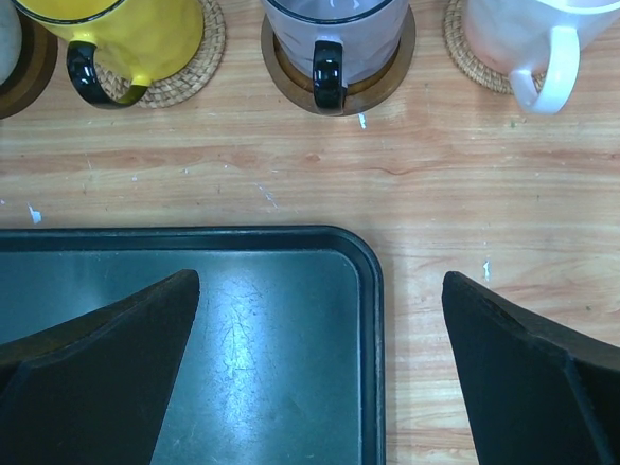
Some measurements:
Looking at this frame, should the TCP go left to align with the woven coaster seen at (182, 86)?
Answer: Yep.
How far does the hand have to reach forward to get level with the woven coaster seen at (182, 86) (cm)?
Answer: 19.1 cm.
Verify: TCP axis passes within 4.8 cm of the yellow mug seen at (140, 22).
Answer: Nope.
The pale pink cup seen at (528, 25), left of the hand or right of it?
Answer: Right.
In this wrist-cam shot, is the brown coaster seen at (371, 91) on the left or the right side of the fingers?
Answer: Right.
